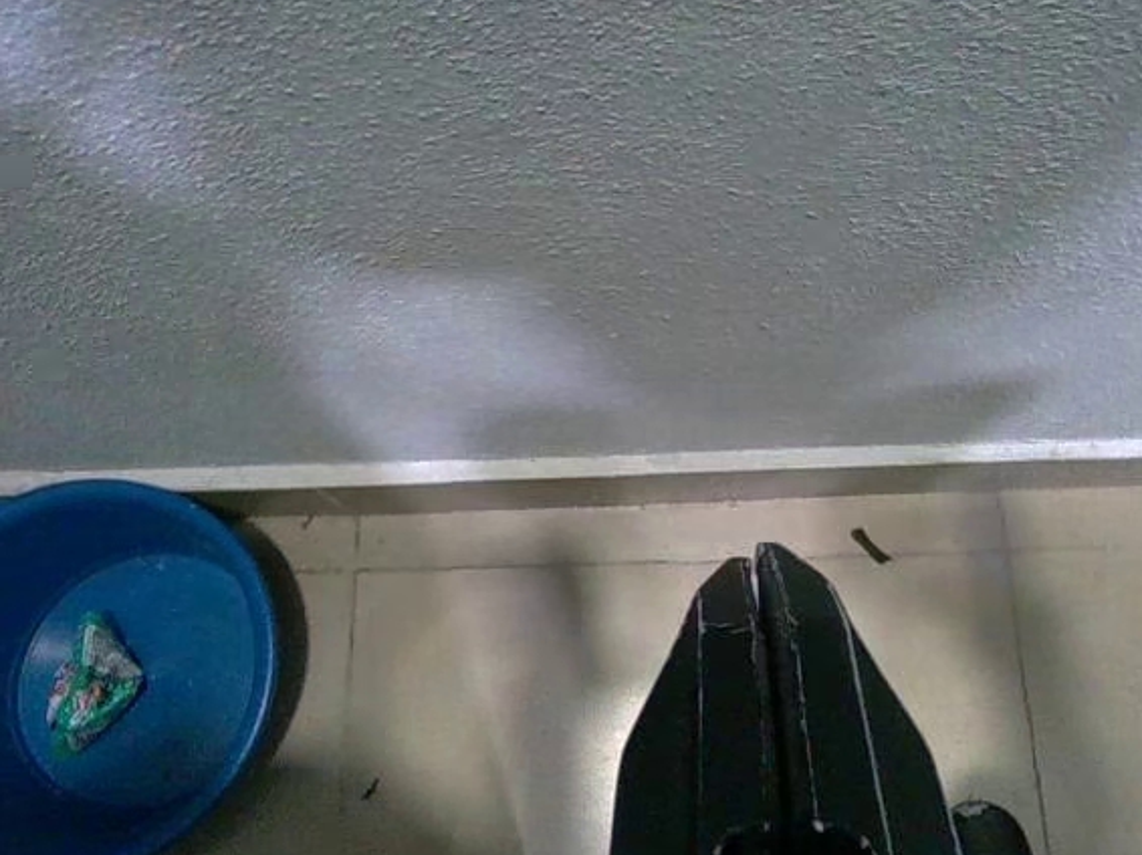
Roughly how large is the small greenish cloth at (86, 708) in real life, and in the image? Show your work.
True span ≈ 10.4 cm
Opposite edges: (65, 754), (118, 640)
Apparent span = √((118 − 65)² + (754 − 640)²) = 126 px
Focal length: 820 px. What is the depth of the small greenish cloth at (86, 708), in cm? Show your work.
Distance = focal length × true span ÷ apparent span = 820 × 10.4 ÷ 126 = 67.7 cm
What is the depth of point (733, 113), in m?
0.265
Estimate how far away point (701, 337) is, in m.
0.437
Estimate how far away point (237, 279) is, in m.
0.362
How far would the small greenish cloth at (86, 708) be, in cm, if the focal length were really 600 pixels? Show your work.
Distance = focal length × true span ÷ apparent span = 600 × 10.4 ÷ 126 = 49.5 cm
